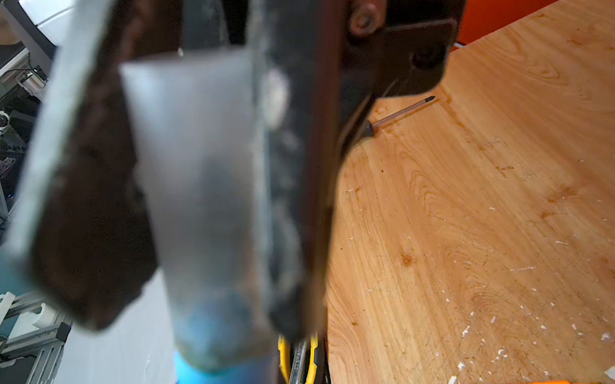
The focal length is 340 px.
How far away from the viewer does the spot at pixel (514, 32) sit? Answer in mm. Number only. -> 625
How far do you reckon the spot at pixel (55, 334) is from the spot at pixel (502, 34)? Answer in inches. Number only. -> 37.4
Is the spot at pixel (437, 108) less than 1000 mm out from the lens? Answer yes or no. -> Yes.
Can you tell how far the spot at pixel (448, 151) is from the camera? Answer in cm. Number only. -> 52.3
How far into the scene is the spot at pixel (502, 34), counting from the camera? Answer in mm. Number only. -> 633
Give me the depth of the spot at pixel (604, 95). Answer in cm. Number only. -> 49.1
